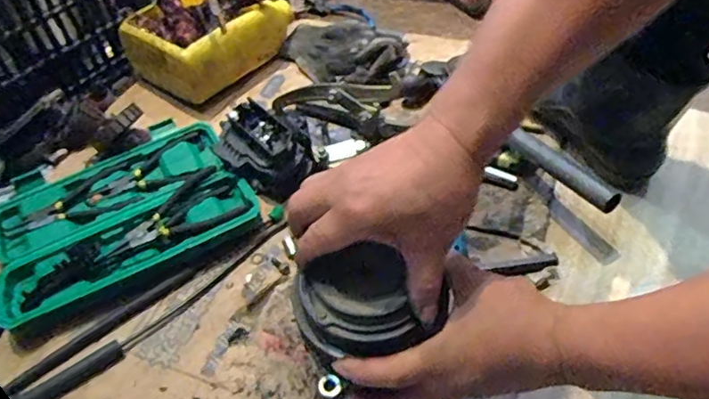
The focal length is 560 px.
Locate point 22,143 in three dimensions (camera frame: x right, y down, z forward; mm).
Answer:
(-450, -75, 748)

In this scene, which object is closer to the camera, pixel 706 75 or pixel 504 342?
pixel 504 342

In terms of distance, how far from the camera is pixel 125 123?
73.2cm

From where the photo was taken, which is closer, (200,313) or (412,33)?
(200,313)

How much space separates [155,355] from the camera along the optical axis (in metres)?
0.57

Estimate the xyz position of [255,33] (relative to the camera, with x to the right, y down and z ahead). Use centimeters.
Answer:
(-14.8, -24.8, 83.4)

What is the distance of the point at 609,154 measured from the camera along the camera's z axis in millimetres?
630

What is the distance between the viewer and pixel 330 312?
39.3 cm

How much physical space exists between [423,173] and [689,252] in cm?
41.2

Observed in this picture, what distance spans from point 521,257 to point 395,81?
0.801 ft

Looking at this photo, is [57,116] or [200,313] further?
[57,116]

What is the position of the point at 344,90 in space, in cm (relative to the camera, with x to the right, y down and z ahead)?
(-1.3, -13.4, 69.2)

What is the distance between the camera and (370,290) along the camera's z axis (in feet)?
1.28

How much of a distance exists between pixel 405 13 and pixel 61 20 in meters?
0.55

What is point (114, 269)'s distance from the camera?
60.8 cm

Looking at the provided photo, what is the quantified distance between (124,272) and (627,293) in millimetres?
528

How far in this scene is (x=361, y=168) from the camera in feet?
1.18

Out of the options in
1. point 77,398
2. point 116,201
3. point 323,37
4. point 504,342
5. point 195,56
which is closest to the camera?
point 504,342

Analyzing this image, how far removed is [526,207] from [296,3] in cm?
55.5

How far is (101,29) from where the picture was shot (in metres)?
0.88

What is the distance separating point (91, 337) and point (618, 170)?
59.8 cm

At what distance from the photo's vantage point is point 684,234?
623mm

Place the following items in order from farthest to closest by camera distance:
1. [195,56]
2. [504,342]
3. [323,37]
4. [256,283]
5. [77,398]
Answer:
[323,37] > [195,56] > [256,283] > [77,398] > [504,342]
